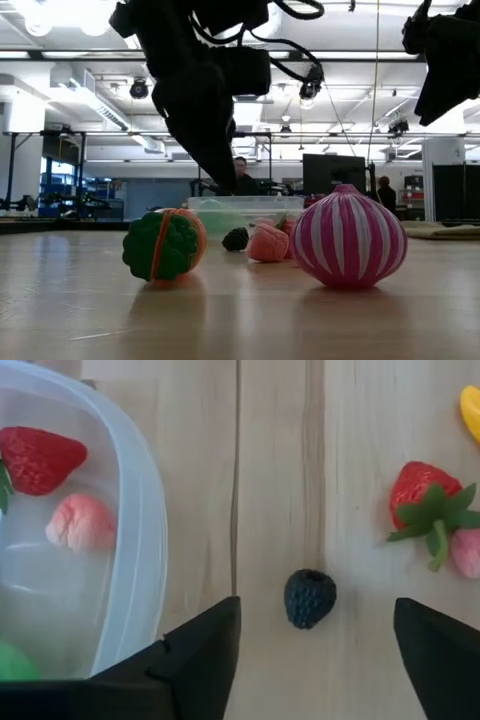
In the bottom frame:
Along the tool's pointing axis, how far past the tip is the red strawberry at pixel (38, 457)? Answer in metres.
0.056 metres
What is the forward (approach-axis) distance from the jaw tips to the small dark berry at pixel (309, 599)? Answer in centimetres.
3.3 centimetres
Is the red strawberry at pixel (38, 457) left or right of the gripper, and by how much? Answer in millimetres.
left by 120 millimetres
